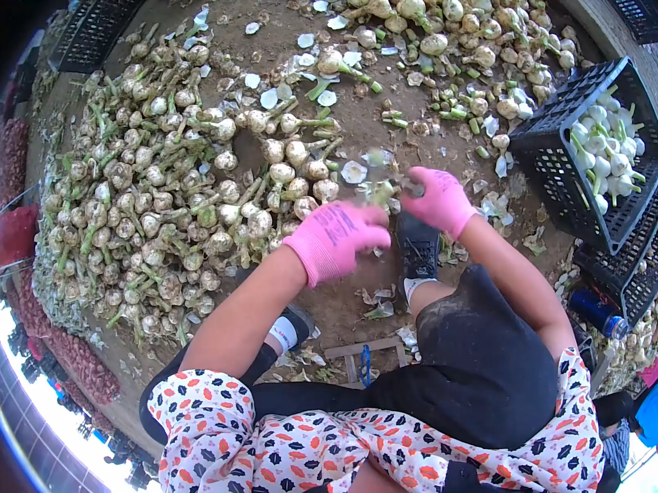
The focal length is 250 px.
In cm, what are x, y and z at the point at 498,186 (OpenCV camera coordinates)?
(39.2, -14.6, 48.6)

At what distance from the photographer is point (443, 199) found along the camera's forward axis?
0.32 meters

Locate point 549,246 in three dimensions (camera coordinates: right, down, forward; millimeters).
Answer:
(582, -6, 482)

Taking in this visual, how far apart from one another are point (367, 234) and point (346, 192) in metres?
0.28

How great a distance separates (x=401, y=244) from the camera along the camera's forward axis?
20.16 inches

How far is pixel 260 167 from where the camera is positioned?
1.784ft

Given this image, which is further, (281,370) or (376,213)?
(281,370)

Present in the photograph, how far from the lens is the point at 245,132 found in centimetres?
51.9

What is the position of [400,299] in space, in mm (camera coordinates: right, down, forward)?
(176, 132, 602)

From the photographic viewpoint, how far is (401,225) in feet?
1.73

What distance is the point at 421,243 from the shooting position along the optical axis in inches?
19.61

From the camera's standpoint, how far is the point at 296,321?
1.975 ft

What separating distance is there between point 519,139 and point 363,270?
0.47m

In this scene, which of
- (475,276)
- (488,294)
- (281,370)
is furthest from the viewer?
(281,370)

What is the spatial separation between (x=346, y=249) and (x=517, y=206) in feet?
1.61

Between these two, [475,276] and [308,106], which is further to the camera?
[308,106]

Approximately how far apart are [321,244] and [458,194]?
0.21 meters

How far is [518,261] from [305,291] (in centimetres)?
49.8

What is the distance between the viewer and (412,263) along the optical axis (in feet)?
1.61

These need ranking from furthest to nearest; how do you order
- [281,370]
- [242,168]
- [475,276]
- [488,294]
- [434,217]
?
[281,370]
[242,168]
[434,217]
[475,276]
[488,294]

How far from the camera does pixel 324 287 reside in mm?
634

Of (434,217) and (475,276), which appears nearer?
(475,276)

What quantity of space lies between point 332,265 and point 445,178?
0.21 m
